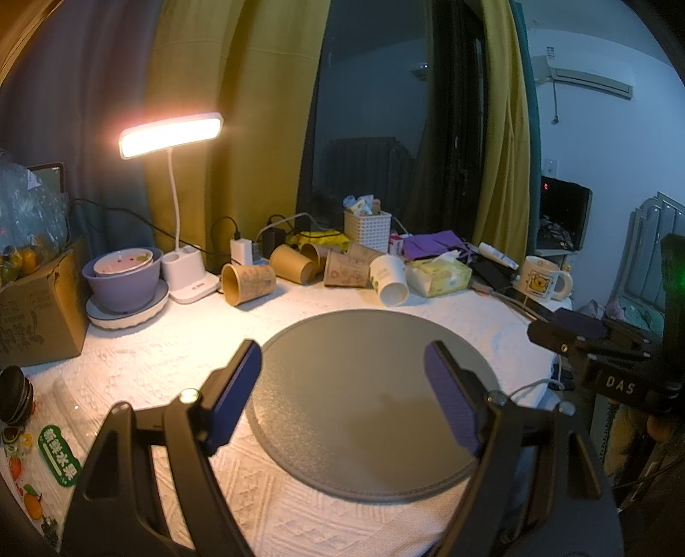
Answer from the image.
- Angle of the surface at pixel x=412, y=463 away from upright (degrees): 89°
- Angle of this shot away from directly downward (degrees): 66°
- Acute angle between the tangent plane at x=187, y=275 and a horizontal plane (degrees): 85°
